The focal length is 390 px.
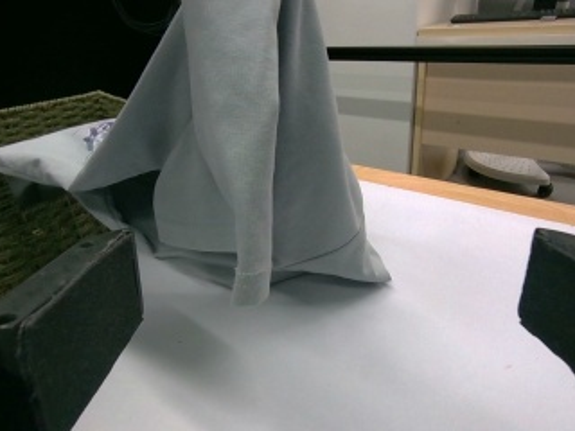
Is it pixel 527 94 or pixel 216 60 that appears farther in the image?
pixel 527 94

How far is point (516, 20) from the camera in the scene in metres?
1.252

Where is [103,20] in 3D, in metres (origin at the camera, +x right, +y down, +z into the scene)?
(-0.615, -0.653, 1.308)

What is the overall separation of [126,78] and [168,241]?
1338mm

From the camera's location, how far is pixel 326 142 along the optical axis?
0.773 feet

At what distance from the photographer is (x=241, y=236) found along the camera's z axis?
193 mm

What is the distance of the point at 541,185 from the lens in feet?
5.438

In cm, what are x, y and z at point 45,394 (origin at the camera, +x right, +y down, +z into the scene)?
(-3.7, 2.8, 6.1)

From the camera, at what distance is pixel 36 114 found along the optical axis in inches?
21.89

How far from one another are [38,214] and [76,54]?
1157 mm

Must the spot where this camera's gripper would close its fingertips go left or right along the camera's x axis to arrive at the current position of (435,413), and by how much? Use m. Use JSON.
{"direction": "right", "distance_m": 0.075}

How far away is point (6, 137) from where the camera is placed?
53.2 centimetres

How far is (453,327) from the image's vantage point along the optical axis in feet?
0.918

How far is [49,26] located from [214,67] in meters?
1.332

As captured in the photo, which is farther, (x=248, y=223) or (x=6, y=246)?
(x=6, y=246)

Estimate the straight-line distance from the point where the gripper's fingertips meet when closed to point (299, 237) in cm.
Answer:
16.4

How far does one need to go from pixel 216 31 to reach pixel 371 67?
138.6 centimetres

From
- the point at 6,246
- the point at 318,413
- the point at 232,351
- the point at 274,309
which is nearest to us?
the point at 318,413

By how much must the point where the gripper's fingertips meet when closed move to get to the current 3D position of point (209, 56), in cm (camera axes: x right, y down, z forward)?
(-4.7, -8.1, 7.1)

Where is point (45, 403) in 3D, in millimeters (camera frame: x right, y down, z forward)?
(-37, 29, 61)

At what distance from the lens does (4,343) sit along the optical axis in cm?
5.6

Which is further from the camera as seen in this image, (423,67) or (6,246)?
(423,67)

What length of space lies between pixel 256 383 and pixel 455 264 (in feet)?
0.672

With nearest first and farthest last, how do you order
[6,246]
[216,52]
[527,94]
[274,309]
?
[216,52] < [274,309] < [6,246] < [527,94]

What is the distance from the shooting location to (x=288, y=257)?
28.8 centimetres

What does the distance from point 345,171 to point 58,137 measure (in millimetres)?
266

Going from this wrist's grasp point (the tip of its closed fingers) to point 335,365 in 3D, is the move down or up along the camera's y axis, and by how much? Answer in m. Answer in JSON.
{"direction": "down", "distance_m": 0.093}
